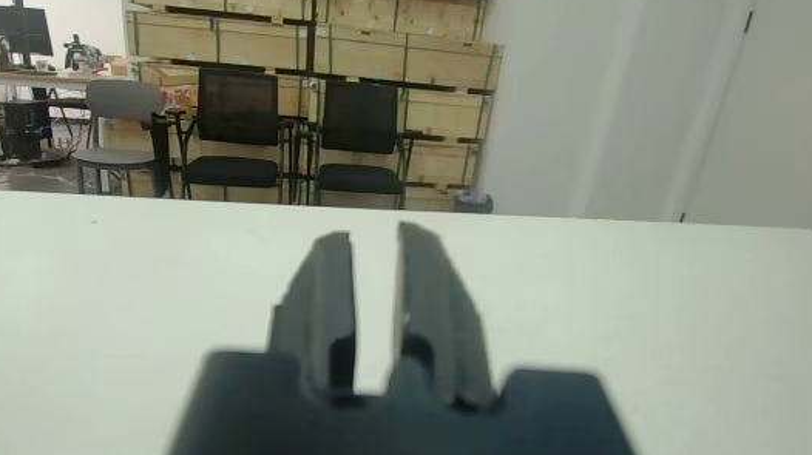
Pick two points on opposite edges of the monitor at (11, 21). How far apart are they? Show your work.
Actual size ≈ 25.9 cm
Edge pixels: (10, 46), (13, 6)
Apparent size = √((13 - 10)² + (46 - 6)²) = 40 px
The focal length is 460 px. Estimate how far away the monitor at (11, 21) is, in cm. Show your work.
Depth = focal length × actual size / apparent size = 460 × 25.9 / 40 = 297.9 cm
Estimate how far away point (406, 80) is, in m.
2.496
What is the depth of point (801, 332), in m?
0.412
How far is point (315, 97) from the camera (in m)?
2.377
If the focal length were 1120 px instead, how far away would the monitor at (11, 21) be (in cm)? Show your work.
Depth = focal length × actual size / apparent size = 1120 × 25.9 / 40 = 725.2 cm
